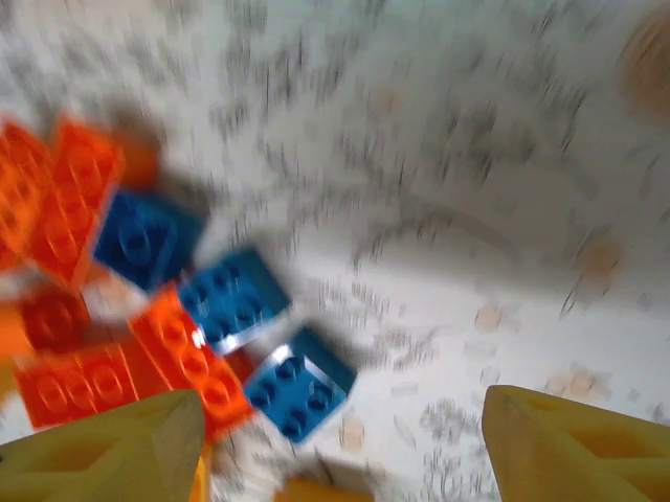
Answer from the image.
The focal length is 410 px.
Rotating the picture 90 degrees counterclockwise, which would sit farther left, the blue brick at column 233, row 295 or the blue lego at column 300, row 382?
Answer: the blue brick
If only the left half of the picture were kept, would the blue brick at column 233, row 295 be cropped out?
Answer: no
